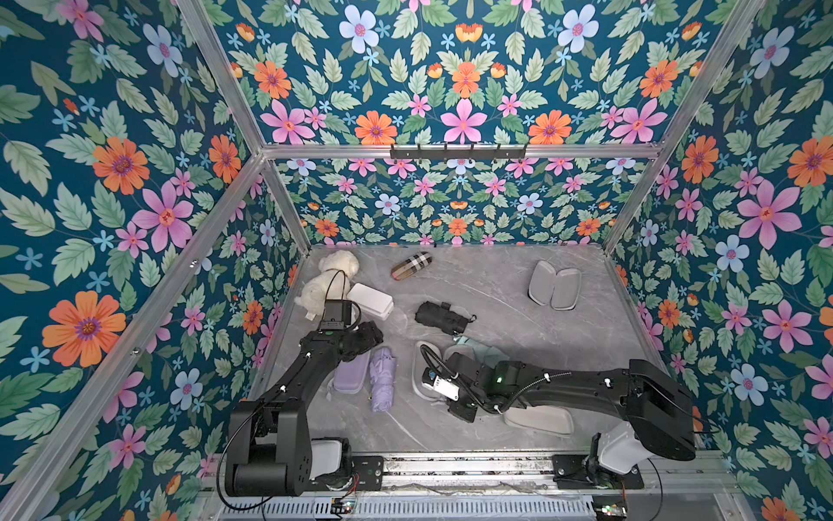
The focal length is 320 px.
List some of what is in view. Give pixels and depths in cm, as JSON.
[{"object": "plaid folded umbrella", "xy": [408, 266], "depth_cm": 112.5}, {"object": "black hook rail", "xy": [420, 155], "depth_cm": 94.2}]
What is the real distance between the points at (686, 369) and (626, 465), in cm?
46.7
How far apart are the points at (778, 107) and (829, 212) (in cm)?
24.5
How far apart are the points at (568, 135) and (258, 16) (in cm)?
83.5
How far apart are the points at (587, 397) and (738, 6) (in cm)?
91.1
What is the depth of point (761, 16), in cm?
68.0
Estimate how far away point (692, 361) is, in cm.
87.3
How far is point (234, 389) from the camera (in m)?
0.868
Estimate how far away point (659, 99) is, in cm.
85.2
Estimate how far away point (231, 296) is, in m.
0.866
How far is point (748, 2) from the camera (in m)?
0.678
